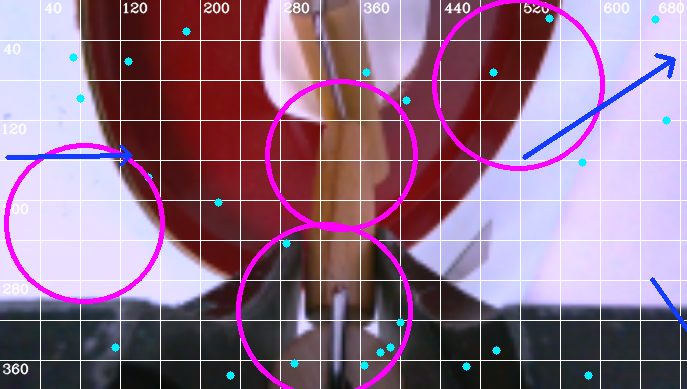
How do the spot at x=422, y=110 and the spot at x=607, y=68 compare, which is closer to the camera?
The spot at x=422, y=110 is closer.

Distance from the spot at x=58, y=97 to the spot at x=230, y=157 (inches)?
I'd say 2.9 in.

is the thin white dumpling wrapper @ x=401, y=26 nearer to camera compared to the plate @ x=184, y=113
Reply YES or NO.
NO

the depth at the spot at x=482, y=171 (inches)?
Around 12.1 in.

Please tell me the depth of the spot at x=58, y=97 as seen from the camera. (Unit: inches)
The depth is 5.3 in.

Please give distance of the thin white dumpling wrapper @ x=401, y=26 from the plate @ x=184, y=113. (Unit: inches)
Estimated: 5.2 in.

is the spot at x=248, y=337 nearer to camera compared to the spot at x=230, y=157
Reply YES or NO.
YES

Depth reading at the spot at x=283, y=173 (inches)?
Roughly 8.4 in from the viewpoint.

